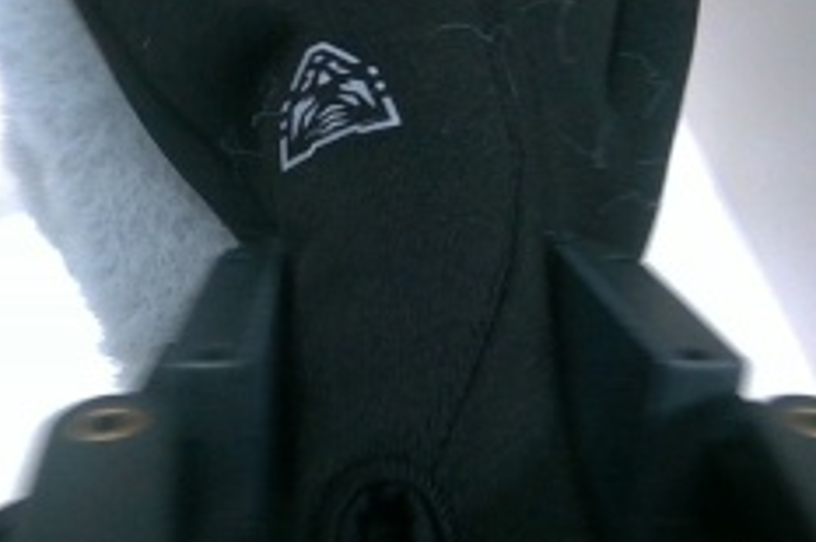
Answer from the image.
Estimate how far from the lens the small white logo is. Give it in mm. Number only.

105

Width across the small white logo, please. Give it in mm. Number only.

14

